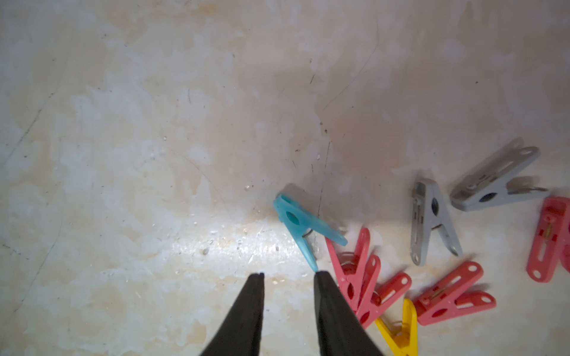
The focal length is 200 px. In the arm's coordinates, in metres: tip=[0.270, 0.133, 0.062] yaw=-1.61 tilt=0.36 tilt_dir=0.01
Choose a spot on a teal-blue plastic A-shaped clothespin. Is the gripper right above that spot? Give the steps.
Teal-blue plastic A-shaped clothespin: pixel (297, 219)
Spot straight below the gripper: (294, 247)
Gap right in the image ≈ 0.002 m
Gap up in the image ≈ 0.019 m
Image right, in the arm's axes = (cos(yaw), sin(yaw)) = (cos(-1.61), sin(-1.61)) = (-0.039, -0.999)
Image up, in the arm's axes = (-sin(yaw), cos(yaw)) = (0.999, -0.039)
Move = gap right * image right + gap up * image up = 0.002 * (-0.039, -0.999) + 0.019 * (0.999, -0.039) = (0.019, -0.003) m
New position = tip + move = (0.270, 0.133) + (0.019, -0.003) = (0.289, 0.130) m
Length of the move = sqrt(0.019^2 + (-0.003)^2) = 0.019 m
Lined up (within 0.02 m)? 0.019 < 0.02, so yes
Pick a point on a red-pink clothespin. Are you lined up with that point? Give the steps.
Red-pink clothespin: pixel (444, 303)
Spot straight below the gripper: (294, 247)
Gap right in the image ≈ 0.107 m
Gap up in the image ≈ -0.039 m
Image right, in the arm's axes = (cos(yaw), sin(yaw)) = (cos(-1.61), sin(-1.61)) = (-0.039, -0.999)
Image up, in the arm's axes = (-sin(yaw), cos(yaw)) = (0.999, -0.039)
Move = gap right * image right + gap up * image up = 0.107 * (-0.039, -0.999) + (-0.039) * (0.999, -0.039) = (-0.043, -0.105) m
New position = tip + move = (0.270, 0.133) + (-0.043, -0.105) = (0.227, 0.028) m
Length of the move = sqrt((-0.043)^2 + (-0.105)^2) = 0.113 m
Lined up (within 0.02 m)? 0.113 >= 0.02, so no
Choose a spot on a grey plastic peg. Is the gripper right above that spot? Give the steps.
Grey plastic peg: pixel (484, 190)
Spot straight below the gripper: (294, 247)
Gap right in the image ≈ 0.124 m
Gap up in the image ≈ 0.038 m
Image right, in the arm's axes = (cos(yaw), sin(yaw)) = (cos(-1.61), sin(-1.61)) = (-0.039, -0.999)
Image up, in the arm's axes = (-sin(yaw), cos(yaw)) = (0.999, -0.039)
Move = gap right * image right + gap up * image up = 0.124 * (-0.039, -0.999) + 0.038 * (0.999, -0.039) = (0.033, -0.125) m
New position = tip + move = (0.270, 0.133) + (0.033, -0.125) = (0.303, 0.008) m
Length of the move = sqrt(0.033^2 + (-0.125)^2) = 0.129 m
Lined up (within 0.02 m)? 0.129 >= 0.02, so no
